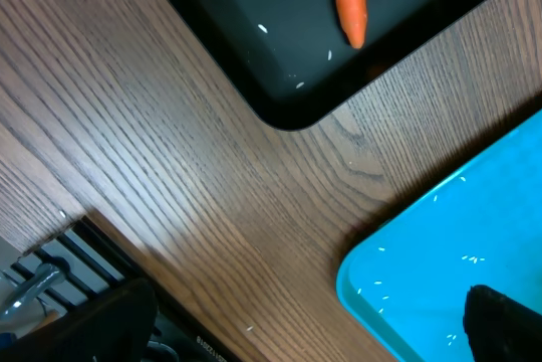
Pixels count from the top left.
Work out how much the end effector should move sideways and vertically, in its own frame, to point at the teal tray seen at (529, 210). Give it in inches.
7.7 in right / 3.1 in down.
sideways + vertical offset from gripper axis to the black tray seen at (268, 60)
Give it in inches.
1.1 in left / 2.0 in up.
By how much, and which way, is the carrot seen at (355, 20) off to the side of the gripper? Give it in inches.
1.1 in right.
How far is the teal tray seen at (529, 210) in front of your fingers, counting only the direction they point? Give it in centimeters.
17.7 cm.
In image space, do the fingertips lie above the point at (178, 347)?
Yes.
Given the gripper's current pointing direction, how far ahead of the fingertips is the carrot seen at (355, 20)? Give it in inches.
5.7 in.
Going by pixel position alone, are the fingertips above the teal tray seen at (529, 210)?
No.
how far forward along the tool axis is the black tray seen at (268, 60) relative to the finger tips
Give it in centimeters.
15.1 cm.
